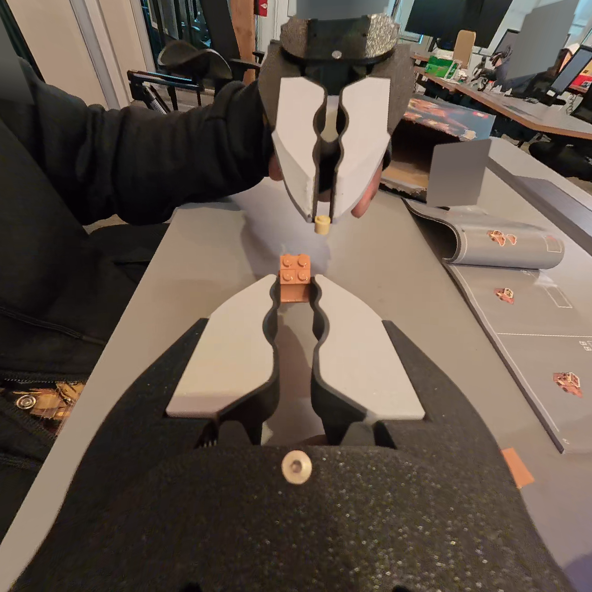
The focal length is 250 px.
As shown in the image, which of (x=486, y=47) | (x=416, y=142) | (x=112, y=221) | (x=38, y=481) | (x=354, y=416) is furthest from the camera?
(x=486, y=47)

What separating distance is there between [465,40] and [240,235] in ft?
12.24

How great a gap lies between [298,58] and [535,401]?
294 millimetres

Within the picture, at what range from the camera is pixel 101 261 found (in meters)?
0.28

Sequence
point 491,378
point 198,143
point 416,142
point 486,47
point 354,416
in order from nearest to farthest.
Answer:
point 354,416 → point 491,378 → point 198,143 → point 416,142 → point 486,47

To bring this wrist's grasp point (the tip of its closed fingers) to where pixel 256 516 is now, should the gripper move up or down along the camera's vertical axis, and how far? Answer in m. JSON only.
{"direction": "down", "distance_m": 0.048}

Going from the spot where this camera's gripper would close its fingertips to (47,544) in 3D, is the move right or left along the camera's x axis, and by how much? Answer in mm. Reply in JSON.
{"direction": "left", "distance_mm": 42}

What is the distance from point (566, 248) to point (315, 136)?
43.9cm

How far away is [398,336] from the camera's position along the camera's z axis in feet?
0.29

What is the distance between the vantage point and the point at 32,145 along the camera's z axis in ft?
0.77

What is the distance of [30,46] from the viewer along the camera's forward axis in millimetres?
1717

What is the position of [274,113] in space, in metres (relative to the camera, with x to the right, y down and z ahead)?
(-0.012, -0.104, 0.141)

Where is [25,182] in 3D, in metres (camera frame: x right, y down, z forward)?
(-0.219, -0.091, 0.200)

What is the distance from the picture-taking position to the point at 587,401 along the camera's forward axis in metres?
0.20

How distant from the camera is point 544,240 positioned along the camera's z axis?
28.1 cm

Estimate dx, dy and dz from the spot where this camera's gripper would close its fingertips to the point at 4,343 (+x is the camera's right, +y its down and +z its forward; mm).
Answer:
(-189, 40, 18)

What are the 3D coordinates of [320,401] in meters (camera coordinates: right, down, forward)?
(0.007, 0.031, 0.073)

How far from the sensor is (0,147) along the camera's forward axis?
190 millimetres

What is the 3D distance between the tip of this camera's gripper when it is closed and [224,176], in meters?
0.20

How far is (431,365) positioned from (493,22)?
703.1 cm

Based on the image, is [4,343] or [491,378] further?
[491,378]

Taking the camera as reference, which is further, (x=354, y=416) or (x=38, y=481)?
(x=38, y=481)

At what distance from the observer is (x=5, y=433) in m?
0.15

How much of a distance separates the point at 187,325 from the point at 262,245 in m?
0.12

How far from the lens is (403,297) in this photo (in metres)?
0.25

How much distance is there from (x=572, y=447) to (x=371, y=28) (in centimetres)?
30.8

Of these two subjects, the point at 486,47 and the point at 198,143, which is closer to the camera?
the point at 198,143
